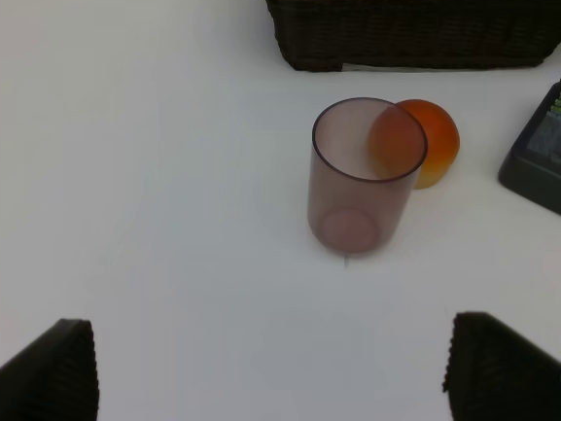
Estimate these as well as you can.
Let me know the length of the mauve cup at (369, 144). Answer: 4 inches.
